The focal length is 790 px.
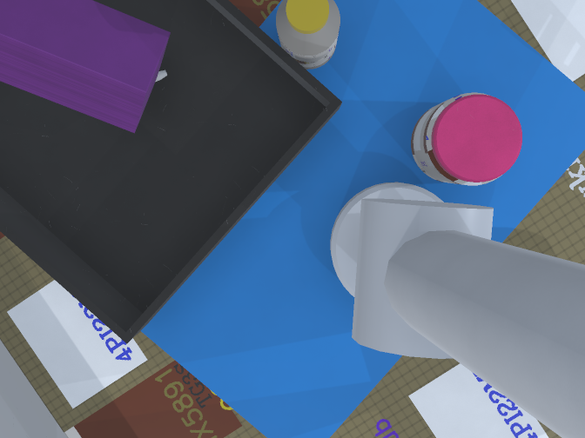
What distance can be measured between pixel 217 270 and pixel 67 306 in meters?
0.141

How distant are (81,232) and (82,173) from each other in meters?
0.053

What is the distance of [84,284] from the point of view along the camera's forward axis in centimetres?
65.5

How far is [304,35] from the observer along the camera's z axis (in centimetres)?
56.8

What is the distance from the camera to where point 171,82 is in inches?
27.29

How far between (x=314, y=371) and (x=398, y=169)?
0.643ft

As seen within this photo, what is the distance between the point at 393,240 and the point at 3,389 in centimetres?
89.9

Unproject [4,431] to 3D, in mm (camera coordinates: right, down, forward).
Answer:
(-411, 304, 1119)

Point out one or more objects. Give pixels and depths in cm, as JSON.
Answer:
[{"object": "bottle", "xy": [308, 30], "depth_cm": 54.8}, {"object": "jar", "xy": [467, 140], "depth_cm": 57.5}, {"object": "box", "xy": [74, 55], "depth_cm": 58.6}]

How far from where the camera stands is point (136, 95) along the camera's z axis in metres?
0.602

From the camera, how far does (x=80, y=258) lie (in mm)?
705

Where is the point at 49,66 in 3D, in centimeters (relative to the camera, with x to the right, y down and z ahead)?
(-18.5, -11.6, 59.8)

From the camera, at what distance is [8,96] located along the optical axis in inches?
27.47

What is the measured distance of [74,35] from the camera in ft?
1.939

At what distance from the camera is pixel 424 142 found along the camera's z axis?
60.6 centimetres
